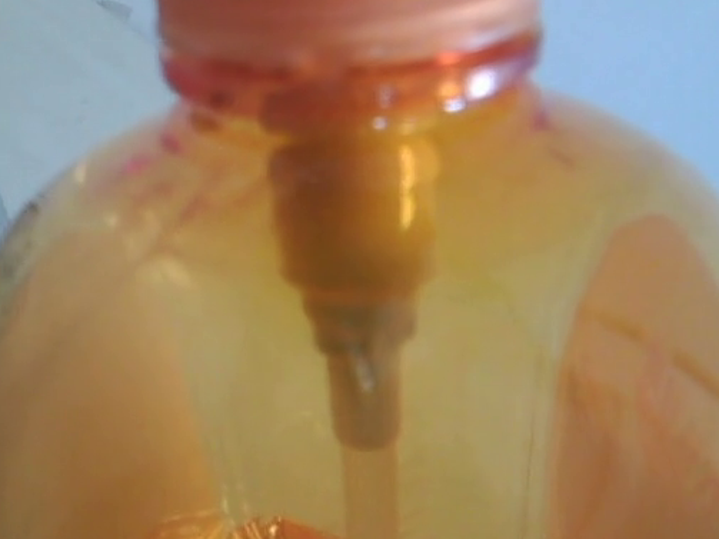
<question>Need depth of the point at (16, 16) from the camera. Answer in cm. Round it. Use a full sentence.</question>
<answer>The point at (16, 16) lies at roughly 41 cm from the camera.</answer>
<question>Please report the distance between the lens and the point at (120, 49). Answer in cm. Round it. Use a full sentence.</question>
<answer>From the viewpoint of this photo, the point at (120, 49) is 46 cm away.</answer>
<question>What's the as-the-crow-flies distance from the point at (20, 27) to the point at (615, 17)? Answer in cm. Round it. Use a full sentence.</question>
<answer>Taking depth into account, the point at (20, 27) and the point at (615, 17) are 35 cm apart.</answer>
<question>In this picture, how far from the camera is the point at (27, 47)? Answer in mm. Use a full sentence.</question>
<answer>The point at (27, 47) has a depth from the camera of 395 mm.</answer>
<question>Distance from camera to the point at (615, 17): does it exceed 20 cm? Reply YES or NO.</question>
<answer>YES</answer>
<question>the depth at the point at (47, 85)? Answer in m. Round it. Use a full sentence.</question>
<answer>The point at (47, 85) has a depth from the camera of 0.38 m.</answer>
